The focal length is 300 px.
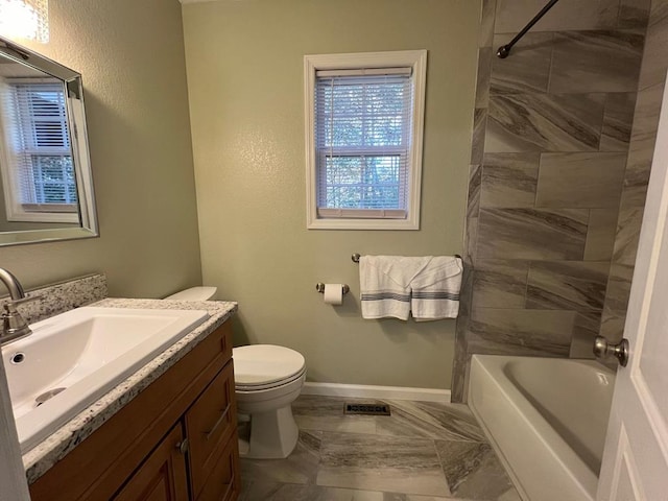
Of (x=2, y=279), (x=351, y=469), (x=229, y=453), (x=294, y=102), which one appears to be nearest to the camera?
(x=2, y=279)

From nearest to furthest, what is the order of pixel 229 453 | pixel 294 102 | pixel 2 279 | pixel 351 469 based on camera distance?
pixel 2 279 → pixel 229 453 → pixel 351 469 → pixel 294 102

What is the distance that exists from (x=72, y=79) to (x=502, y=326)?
7.80 feet

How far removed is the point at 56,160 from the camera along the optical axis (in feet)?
3.47

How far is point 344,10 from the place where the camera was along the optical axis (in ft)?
5.34

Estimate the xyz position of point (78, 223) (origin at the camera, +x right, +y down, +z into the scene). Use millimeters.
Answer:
(-968, -101, 1126)

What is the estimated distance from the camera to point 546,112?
1.60 metres

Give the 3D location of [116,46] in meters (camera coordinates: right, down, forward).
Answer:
(-0.94, -0.88, 1.28)

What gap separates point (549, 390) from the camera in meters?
1.71

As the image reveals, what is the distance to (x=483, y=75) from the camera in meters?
1.62

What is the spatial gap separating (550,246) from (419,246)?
28.9 inches

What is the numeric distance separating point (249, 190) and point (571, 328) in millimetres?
2121

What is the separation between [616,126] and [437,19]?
3.63ft

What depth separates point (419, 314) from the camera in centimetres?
174

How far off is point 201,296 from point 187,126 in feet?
3.32

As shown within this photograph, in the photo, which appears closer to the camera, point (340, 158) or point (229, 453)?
point (229, 453)

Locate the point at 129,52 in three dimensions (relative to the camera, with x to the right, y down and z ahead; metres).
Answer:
(-0.93, -0.90, 1.35)

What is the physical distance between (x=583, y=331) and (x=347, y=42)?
2.18m

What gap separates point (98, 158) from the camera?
1209 millimetres

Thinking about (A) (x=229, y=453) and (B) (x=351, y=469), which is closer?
(A) (x=229, y=453)

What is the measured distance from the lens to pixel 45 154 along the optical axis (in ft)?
3.36

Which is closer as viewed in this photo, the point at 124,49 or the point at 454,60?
the point at 124,49

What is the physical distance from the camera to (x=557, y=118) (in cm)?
160
